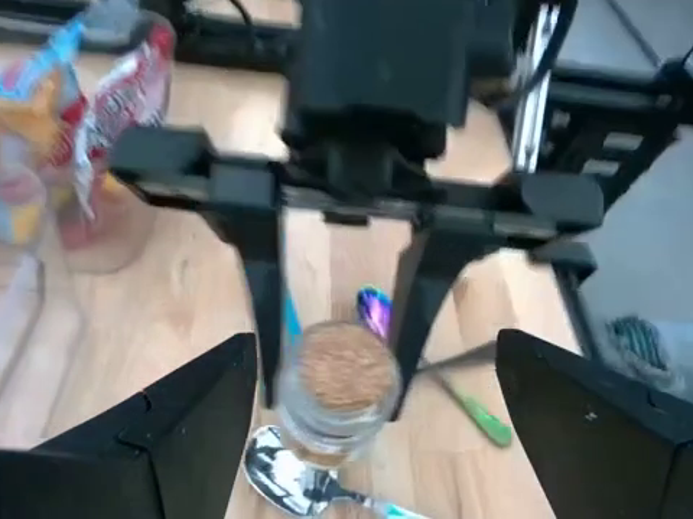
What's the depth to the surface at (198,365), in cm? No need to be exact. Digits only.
8

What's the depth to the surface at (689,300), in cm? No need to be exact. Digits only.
149

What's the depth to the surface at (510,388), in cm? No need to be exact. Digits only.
10

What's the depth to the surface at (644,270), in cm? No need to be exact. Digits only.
154

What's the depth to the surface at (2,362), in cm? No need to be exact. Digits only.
27

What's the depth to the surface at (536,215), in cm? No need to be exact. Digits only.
17

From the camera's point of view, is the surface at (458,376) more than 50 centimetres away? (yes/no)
No.

